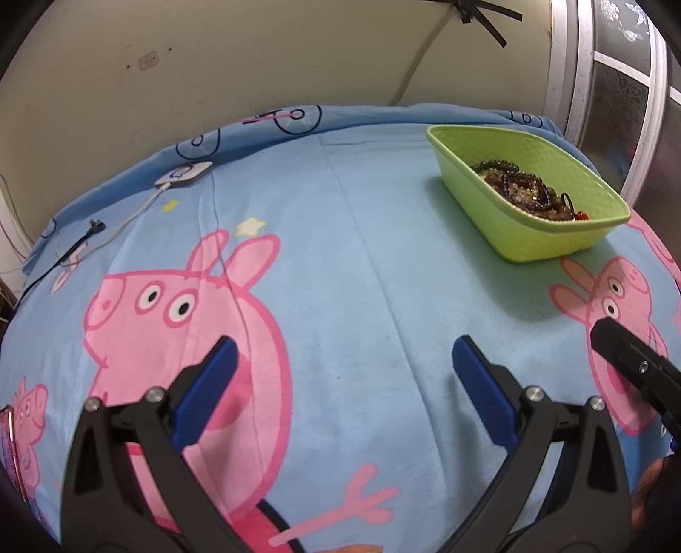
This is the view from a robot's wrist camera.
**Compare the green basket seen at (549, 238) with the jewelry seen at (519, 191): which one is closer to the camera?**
green basket

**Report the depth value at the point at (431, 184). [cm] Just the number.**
24.3

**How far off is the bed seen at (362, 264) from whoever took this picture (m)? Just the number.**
0.177

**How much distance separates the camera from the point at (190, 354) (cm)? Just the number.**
13.8

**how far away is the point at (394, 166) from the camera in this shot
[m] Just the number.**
0.272

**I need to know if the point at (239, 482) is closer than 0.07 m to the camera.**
no

